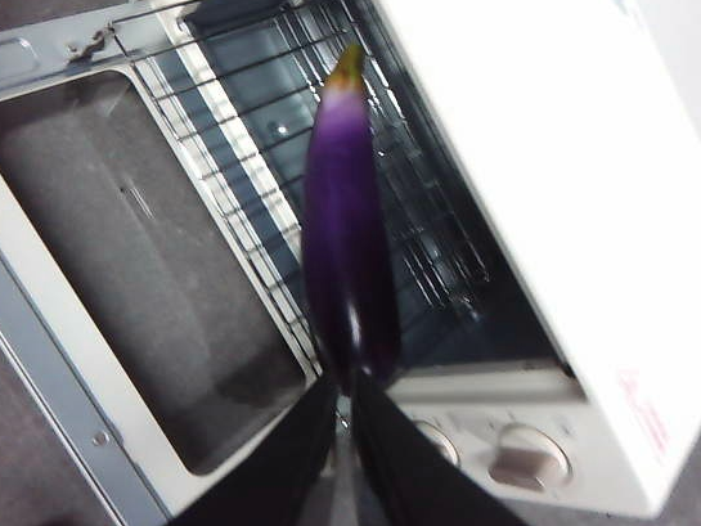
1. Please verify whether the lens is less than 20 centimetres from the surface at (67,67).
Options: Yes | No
No
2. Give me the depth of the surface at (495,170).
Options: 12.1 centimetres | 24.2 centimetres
24.2 centimetres
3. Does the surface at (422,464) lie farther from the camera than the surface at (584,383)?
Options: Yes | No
No
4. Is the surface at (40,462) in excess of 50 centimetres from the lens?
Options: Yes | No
No
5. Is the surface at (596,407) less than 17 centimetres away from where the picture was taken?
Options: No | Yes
No
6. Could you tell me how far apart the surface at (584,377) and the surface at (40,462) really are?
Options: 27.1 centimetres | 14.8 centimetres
27.1 centimetres
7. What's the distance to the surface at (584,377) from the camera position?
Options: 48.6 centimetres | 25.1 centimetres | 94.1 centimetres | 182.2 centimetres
25.1 centimetres
